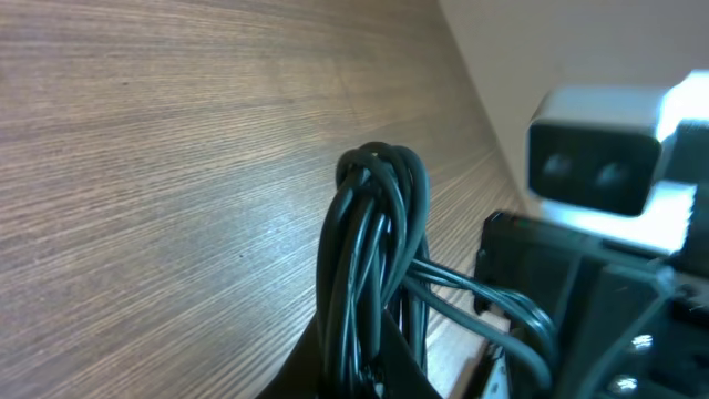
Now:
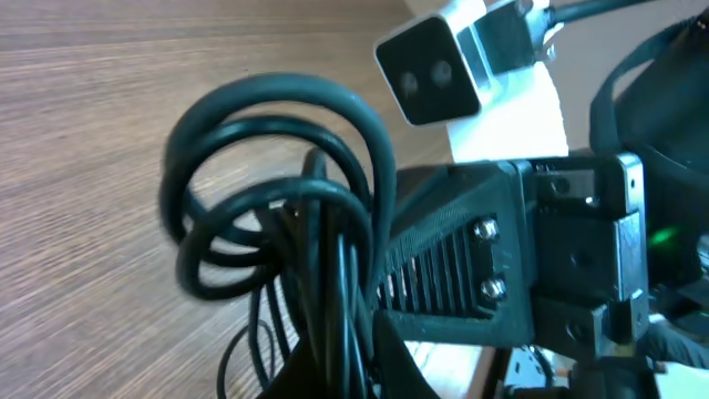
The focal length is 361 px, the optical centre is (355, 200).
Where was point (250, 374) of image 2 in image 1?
[259, 345]
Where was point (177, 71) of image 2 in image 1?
[236, 41]
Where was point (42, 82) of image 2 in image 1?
[115, 27]
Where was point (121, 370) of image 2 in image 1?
[146, 318]
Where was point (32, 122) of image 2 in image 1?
[101, 63]
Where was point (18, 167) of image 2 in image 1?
[82, 105]
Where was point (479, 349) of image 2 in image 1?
[462, 364]
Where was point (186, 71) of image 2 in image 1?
[244, 43]
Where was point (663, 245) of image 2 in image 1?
moved
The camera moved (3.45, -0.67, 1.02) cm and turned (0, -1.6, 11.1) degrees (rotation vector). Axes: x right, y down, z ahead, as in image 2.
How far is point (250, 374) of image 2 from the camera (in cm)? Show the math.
In image 1: (259, 345)
Lens distortion: small
With the camera's turn undone = (259, 345) rotated by (0, 1.6, -11.1) degrees = (299, 359)
Parallax in x = 299 − 250 = 49 px
Pixels from centre = 299 − 355 = -56 px
Depth = (focal length × move right − pixels from centre × move ahead) / parallax = (361 × 3.45 − (-56) × 1.02) / 49 = (1245.45 − (-57.12)) / 49 = 1302.57 / 49 = 26.6 cm
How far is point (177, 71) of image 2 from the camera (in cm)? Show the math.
In image 1: (236, 41)
Lens distortion: small
With the camera's turn undone = (236, 41) rotated by (0, 1.6, -11.1) degrees = (219, 67)
Parallax in x = 219 − 177 = 42 px
Pixels from centre = 219 − 355 = -136 px
Depth = (focal length × move right − pixels from centre × move ahead) / parallax = (361 × 3.45 − (-136) × 1.02) / 42 = (1245.45 − (-138.72)) / 42 = 1384.17 / 42 = 33.0 cm
